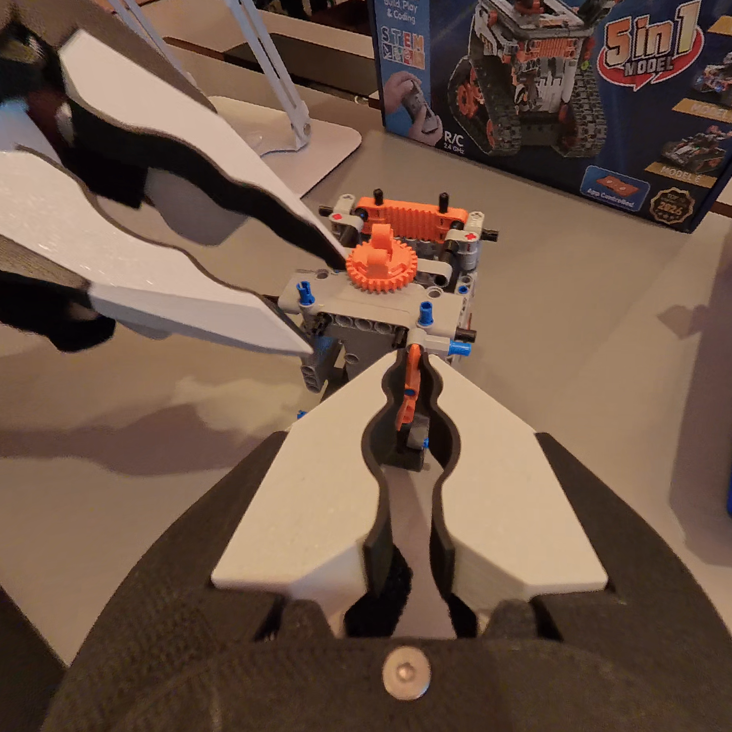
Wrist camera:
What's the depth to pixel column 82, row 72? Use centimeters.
Roughly 14.0 centimeters from the viewpoint.
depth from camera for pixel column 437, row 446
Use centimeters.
The depth is 10.5 centimeters.
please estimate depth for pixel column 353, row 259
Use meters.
The camera is 0.168 meters from pixel column 353, row 259.
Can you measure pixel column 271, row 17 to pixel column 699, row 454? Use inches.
It's about 33.1 inches.
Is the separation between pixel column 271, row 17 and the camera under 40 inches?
Yes.
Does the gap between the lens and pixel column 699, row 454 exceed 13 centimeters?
Yes.
